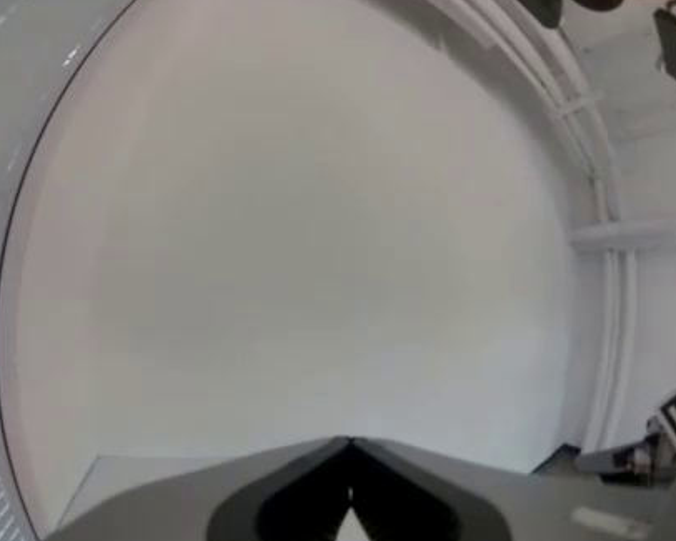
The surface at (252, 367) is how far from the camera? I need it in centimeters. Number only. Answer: 52.5
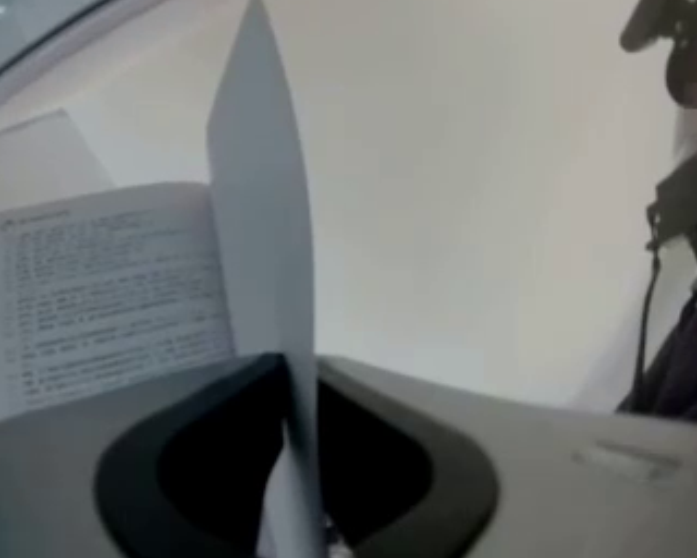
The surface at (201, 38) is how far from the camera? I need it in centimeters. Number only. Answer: 33.2
